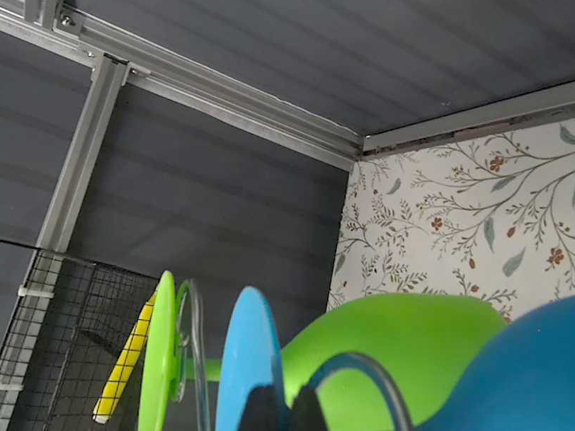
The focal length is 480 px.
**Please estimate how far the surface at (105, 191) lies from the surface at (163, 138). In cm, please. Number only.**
10

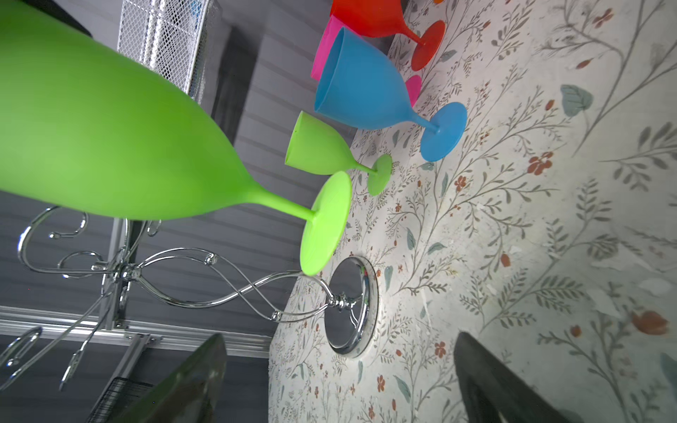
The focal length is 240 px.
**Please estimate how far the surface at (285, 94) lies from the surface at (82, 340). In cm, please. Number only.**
81

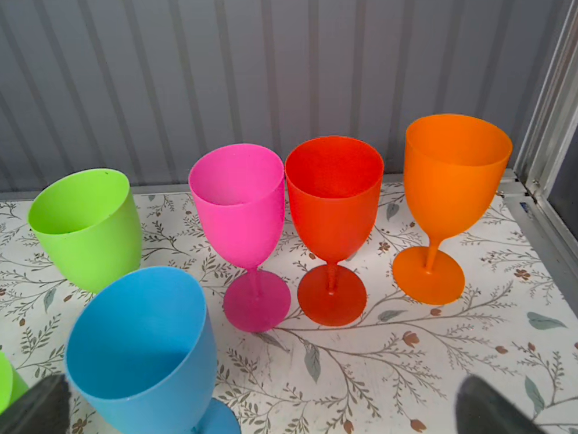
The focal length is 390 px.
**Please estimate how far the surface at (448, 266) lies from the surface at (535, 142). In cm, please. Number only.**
25

